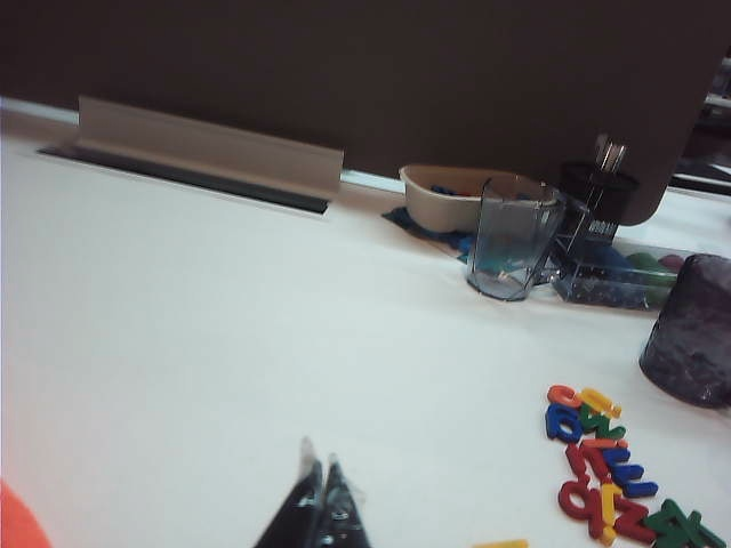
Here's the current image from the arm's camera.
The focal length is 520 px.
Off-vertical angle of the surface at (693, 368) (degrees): 4°
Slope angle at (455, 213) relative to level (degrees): 69°
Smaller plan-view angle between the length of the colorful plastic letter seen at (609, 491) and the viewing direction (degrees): 27°
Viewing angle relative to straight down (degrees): 62°
